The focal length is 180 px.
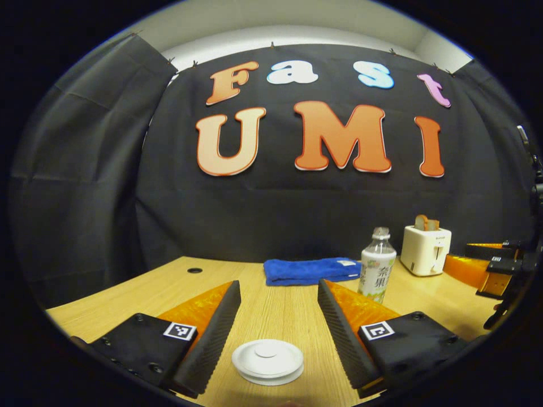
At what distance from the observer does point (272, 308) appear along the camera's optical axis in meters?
0.339

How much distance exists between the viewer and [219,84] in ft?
2.284

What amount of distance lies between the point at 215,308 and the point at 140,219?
85.5 centimetres

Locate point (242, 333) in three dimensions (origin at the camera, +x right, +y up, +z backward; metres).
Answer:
(-0.055, -0.263, -0.240)

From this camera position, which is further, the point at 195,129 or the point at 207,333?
the point at 195,129

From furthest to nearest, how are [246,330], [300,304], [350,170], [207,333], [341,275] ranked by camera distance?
[350,170] → [341,275] → [300,304] → [246,330] → [207,333]

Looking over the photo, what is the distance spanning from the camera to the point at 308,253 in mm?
632

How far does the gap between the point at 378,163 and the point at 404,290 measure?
0.492m

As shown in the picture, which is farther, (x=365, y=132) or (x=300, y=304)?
(x=365, y=132)

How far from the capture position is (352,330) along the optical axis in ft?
0.198

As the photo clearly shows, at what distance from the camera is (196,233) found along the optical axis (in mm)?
691

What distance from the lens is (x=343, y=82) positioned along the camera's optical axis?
1.916 ft

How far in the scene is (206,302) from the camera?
0.096m

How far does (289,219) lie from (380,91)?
764 mm

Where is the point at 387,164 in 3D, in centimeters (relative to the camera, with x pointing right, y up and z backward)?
(42.3, 16.6, -55.0)

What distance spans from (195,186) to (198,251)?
31.0 centimetres

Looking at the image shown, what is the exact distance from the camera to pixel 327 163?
2.006ft

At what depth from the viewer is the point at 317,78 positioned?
60.7 cm

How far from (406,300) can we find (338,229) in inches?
15.02

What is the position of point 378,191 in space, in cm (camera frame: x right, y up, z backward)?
(38.2, 4.9, -56.9)

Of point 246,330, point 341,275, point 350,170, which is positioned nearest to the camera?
point 246,330

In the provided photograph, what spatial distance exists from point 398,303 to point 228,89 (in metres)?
1.087

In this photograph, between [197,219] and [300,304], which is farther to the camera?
[197,219]
